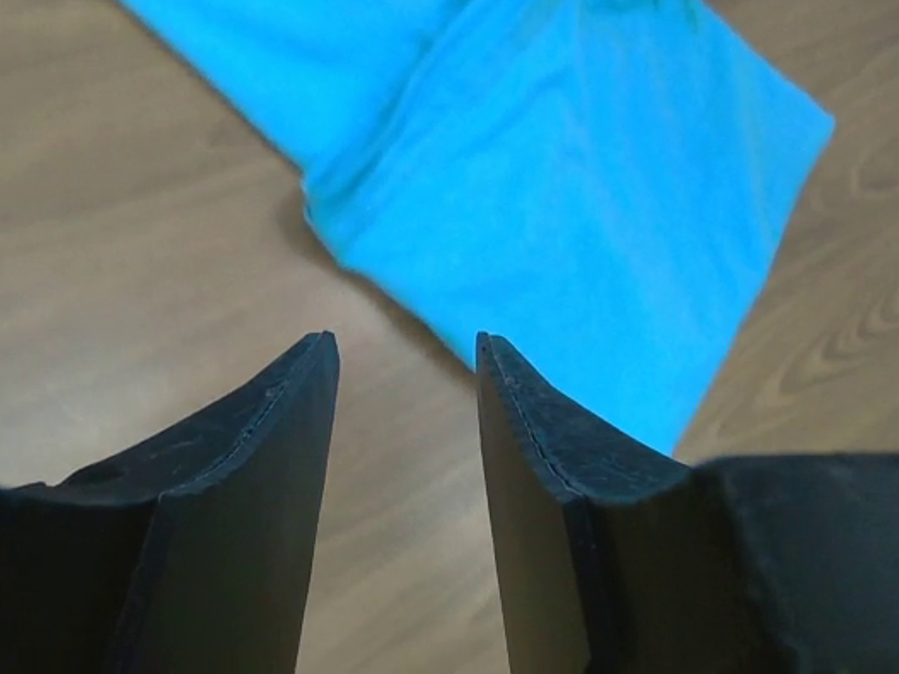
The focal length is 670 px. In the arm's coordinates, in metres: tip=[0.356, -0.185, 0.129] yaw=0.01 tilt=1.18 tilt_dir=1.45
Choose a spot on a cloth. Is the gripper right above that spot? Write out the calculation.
Cloth: pixel (538, 144)
Going straight down, the gripper lands at: (321, 392)
Offset right in the image ≈ 0.087 m
Offset up in the image ≈ 0.108 m
Image right, in the arm's axes = (cos(yaw), sin(yaw)) = (cos(0.01), sin(0.01)) = (1.000, 0.010)
Image up, in the arm's axes = (-sin(yaw), cos(yaw)) = (-0.010, 1.000)
Move = offset right · image right + offset up · image up = 0.087 · (1.000, 0.010) + 0.108 · (-0.010, 1.000) = (0.086, 0.109) m
New position = tip + move = (0.356, -0.185) + (0.086, 0.109) = (0.442, -0.076) m
Length of the move = √(0.086² + 0.109²) = 0.139 m
Lined up (within 0.02 m)? 0.139 ≥ 0.02, so no
